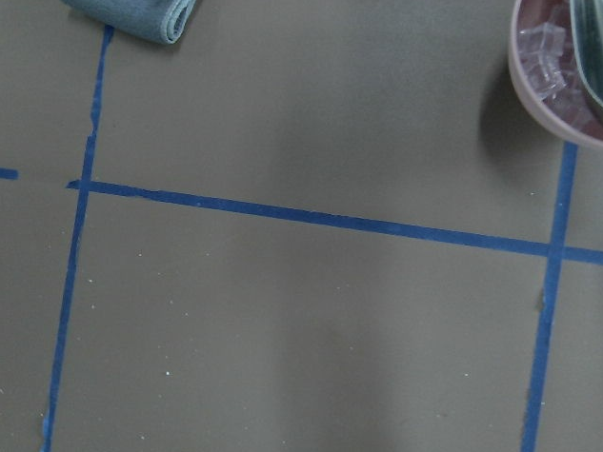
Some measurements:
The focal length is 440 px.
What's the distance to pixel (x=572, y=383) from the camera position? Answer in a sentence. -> The z-distance from the camera to pixel (x=572, y=383) is 12.9 inches.
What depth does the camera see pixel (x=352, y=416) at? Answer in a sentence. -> The camera depth at pixel (x=352, y=416) is 14.0 inches.
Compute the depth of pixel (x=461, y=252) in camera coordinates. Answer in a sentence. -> In this image, the depth of pixel (x=461, y=252) is roughly 13.6 inches.
